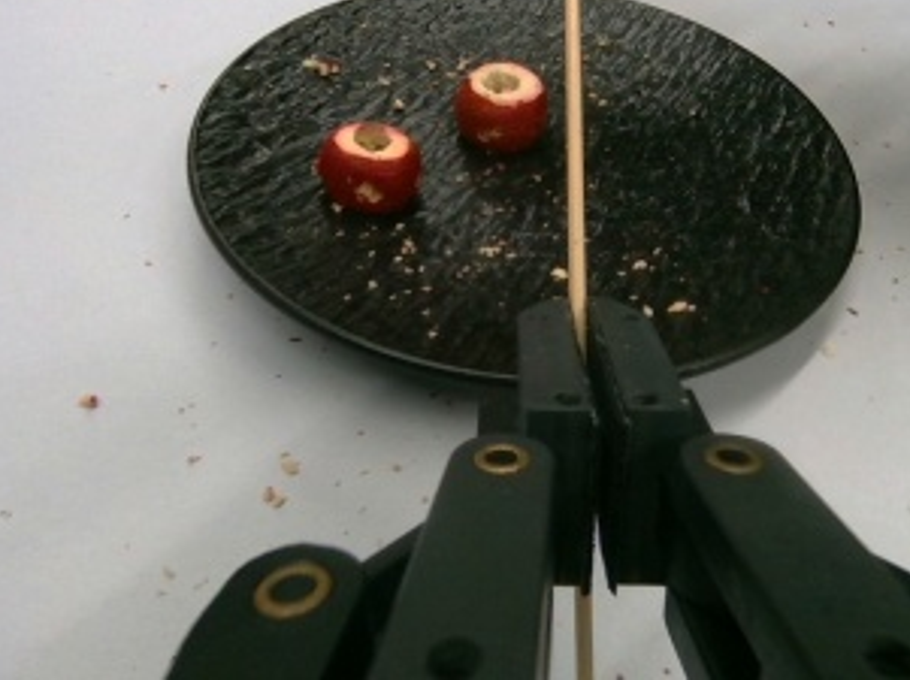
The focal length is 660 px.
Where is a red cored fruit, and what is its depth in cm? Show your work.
Location: (370, 155)
Edge pixels: (318, 169), (421, 169)
Apparent size = 421 − 318 = 103 px
Actual size ≈ 2.9 cm
Depth = focal length × actual size / apparent size = 660 × 2.9 / 103 = 18.6 cm
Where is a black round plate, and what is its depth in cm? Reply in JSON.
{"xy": [721, 188], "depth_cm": 21.6}
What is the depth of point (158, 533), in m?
0.140
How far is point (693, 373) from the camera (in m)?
0.153
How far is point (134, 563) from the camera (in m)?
0.136
